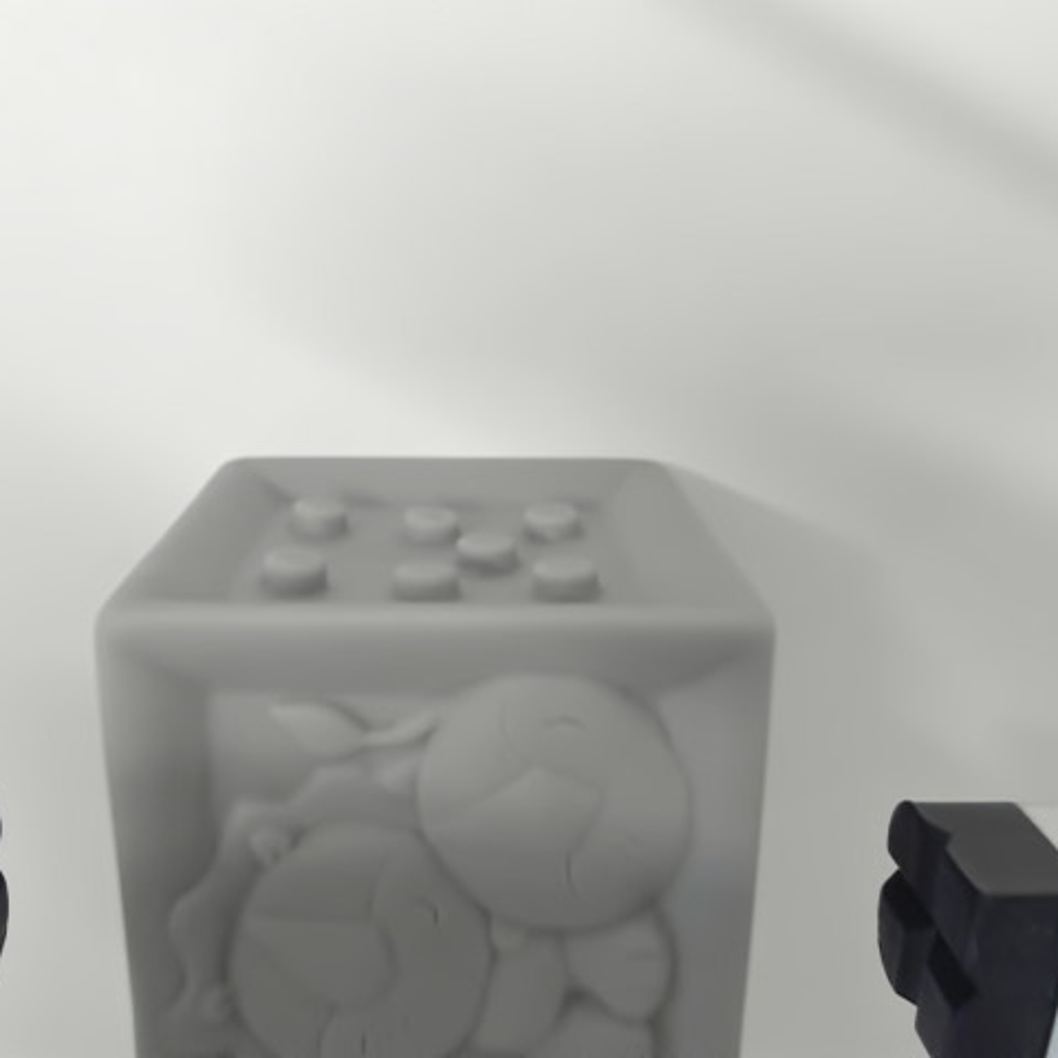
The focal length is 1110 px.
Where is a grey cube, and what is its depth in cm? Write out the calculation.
Pixel: (437, 706)
Endpoints: (109, 758), (763, 758)
Span in pixels = 763 − 109 = 654 px
True span ≈ 5.4 cm
Distance = focal length × true span / span in pixels = 1110 × 5.4 / 654 = 9.2 cm
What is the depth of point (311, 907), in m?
0.096
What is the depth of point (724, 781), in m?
0.093
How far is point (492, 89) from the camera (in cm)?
12.3
